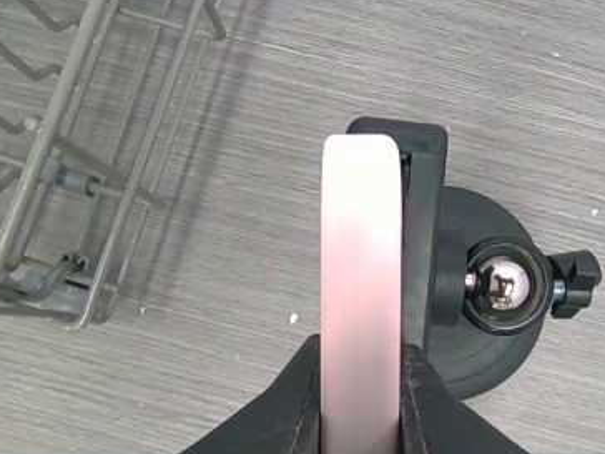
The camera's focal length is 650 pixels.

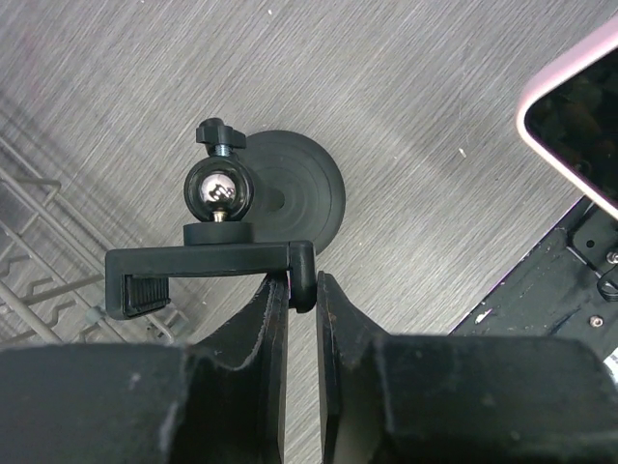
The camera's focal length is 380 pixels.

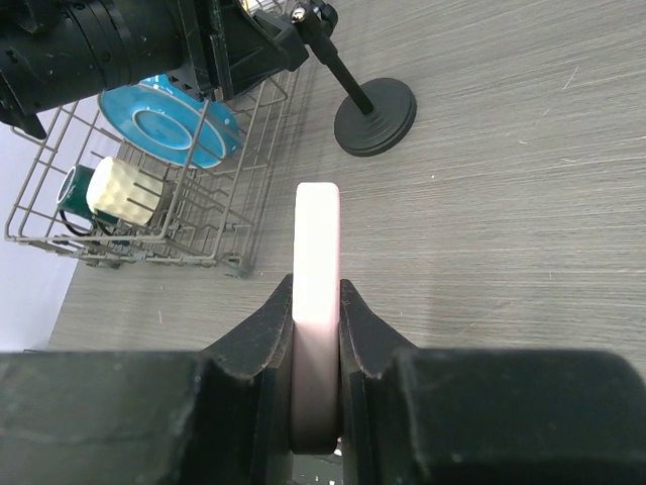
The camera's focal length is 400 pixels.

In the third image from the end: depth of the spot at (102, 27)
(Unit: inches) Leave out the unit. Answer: 14.8
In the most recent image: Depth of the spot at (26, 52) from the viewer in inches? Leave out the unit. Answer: 8.2
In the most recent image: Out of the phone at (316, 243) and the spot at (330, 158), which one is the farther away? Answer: spot at (330, 158)
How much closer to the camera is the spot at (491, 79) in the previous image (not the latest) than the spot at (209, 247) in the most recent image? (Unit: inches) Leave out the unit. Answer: 11.8
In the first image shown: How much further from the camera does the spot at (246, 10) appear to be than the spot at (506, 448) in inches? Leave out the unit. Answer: 11.7
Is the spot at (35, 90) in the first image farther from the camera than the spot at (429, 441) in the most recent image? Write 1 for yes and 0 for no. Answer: 1
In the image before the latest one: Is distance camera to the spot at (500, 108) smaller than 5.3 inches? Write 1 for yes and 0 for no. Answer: 0
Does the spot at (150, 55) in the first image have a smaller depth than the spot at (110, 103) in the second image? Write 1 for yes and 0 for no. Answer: 0
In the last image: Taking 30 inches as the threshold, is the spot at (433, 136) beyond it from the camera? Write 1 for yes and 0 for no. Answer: 0
